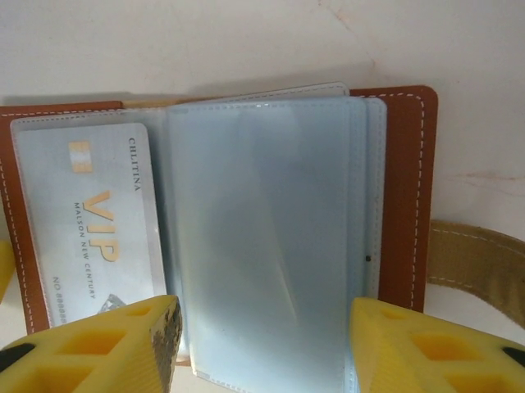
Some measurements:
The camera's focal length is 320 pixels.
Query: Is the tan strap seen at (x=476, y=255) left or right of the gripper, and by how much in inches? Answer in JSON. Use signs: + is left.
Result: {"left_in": -2.5}
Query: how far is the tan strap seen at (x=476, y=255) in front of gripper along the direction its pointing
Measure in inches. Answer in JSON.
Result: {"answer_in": 0.4}
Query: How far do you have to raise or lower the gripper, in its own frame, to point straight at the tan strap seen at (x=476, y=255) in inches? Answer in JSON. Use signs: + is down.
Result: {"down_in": -0.5}
